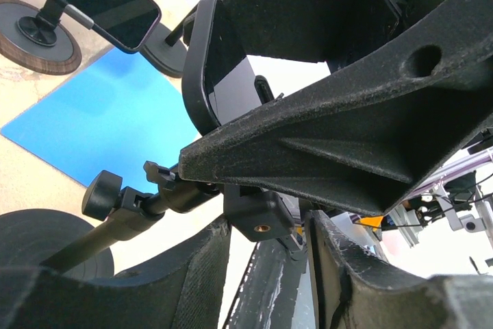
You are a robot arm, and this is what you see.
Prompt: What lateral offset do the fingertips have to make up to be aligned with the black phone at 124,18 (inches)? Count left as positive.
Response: 6.9

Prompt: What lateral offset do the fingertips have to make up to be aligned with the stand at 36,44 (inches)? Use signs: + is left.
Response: 10.6

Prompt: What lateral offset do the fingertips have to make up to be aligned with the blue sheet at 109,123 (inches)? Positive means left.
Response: 8.4

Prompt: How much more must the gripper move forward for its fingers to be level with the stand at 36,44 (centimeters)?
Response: 23.3

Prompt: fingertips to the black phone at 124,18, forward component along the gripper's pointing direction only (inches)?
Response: 10.3

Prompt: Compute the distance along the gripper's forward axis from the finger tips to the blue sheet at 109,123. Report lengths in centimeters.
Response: 19.8

